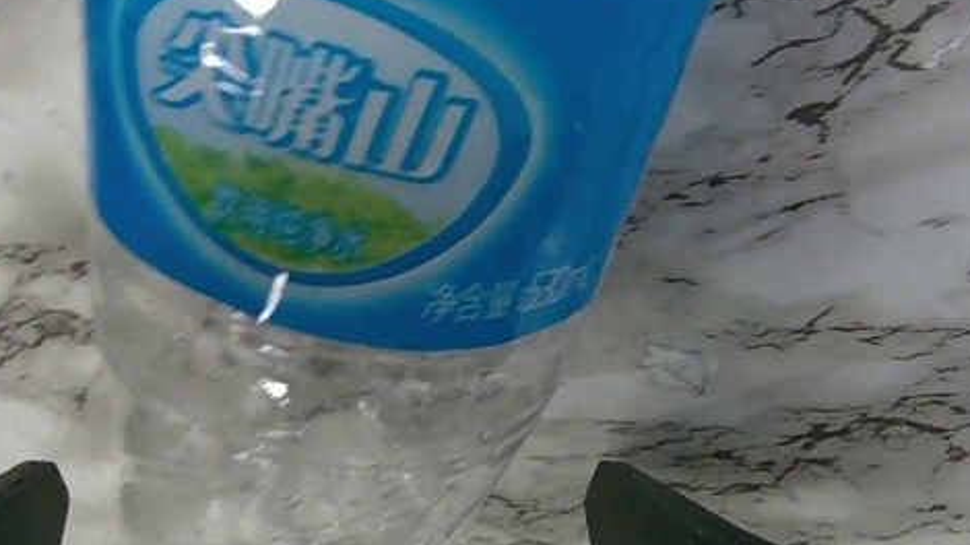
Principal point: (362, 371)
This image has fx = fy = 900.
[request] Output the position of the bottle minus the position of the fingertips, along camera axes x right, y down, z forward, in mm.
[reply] (9, -45, -78)
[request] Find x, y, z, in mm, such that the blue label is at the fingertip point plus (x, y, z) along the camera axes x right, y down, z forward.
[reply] (8, -38, -73)
